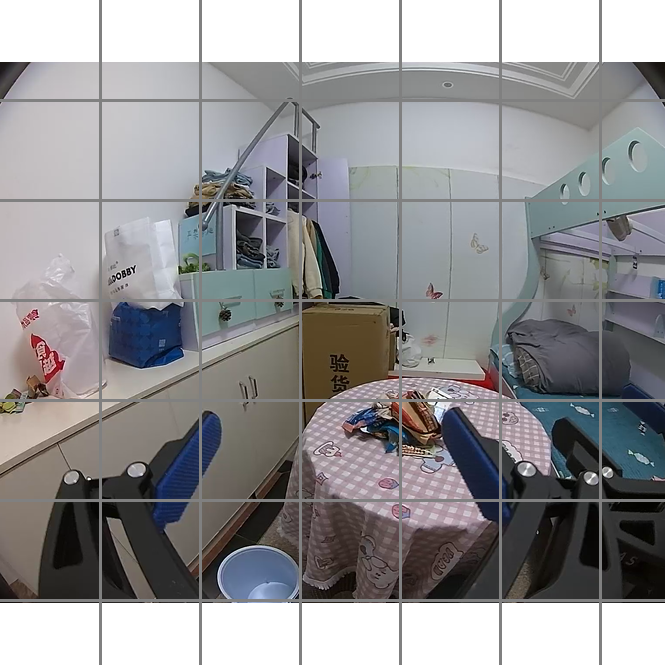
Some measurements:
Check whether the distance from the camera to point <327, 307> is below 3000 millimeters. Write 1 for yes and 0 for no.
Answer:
1
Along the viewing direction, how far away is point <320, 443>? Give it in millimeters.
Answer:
Approx. 514 millimeters
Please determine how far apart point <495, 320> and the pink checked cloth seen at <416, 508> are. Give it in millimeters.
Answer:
Approx. 1847 millimeters
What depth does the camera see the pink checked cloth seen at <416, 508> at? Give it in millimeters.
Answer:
Approx. 329 millimeters
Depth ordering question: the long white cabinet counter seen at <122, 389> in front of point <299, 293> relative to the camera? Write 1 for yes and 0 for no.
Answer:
1
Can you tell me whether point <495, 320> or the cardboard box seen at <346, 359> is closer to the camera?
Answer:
The cardboard box seen at <346, 359>
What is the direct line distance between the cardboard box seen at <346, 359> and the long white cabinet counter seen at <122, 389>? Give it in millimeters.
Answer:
Approx. 1078 millimeters
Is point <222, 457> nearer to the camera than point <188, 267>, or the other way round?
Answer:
Point <222, 457>
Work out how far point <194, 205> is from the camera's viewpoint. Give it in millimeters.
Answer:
Approx. 1110 millimeters
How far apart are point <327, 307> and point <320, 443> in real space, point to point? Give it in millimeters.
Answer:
Approx. 1090 millimeters
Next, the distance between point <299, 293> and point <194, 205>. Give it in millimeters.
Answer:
Approx. 788 millimeters
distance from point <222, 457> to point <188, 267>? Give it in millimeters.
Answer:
Approx. 816 millimeters
